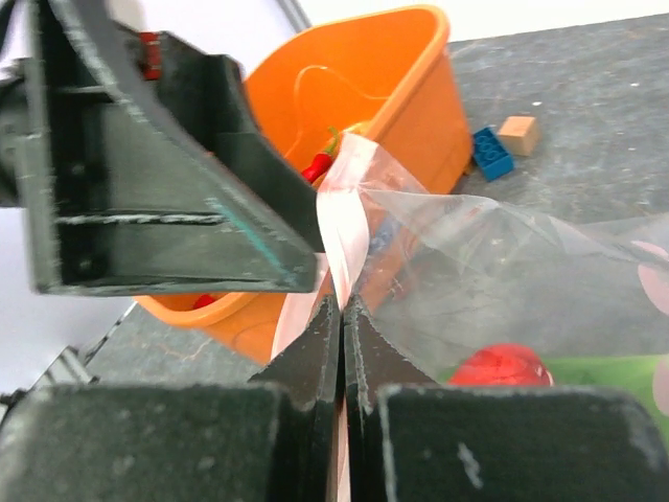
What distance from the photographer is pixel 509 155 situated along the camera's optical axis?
46.1 cm

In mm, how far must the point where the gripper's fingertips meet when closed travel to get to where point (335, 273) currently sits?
17

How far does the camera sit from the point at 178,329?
24.00 inches

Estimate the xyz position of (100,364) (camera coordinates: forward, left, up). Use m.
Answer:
(0.654, 0.334, -0.163)

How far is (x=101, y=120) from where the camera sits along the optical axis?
142 millimetres

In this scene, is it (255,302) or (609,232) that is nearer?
(255,302)

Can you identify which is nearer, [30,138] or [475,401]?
[475,401]

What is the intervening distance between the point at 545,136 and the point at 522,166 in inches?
1.84

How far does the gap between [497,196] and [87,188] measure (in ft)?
1.33

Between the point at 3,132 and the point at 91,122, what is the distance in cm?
6.0

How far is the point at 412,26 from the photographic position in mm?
458

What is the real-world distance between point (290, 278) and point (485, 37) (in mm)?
656

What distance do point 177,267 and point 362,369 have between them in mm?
86

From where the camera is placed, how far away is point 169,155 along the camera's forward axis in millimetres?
142

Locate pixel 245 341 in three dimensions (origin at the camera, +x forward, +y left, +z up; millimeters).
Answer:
(364, 71, -73)

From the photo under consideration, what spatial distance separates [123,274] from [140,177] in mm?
33

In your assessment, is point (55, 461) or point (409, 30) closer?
point (55, 461)

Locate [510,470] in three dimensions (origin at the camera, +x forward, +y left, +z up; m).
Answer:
(0.030, -0.012, -0.015)

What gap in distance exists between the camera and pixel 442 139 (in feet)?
1.46

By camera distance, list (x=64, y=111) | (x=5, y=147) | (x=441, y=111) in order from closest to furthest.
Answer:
(x=64, y=111)
(x=5, y=147)
(x=441, y=111)

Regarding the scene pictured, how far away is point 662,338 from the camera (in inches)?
12.47

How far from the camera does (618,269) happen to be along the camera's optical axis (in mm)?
367

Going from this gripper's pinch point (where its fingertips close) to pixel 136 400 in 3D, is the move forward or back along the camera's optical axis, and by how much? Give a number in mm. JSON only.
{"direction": "back", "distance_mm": 116}

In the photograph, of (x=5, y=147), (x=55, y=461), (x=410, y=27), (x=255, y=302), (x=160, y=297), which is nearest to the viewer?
(x=55, y=461)

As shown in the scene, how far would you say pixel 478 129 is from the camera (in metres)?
0.55

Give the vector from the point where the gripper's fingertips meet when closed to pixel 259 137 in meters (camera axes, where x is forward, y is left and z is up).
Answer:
(0.081, 0.041, 0.075)

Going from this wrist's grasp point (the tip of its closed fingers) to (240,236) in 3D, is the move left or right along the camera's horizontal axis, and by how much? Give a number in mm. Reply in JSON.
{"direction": "left", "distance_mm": 32}
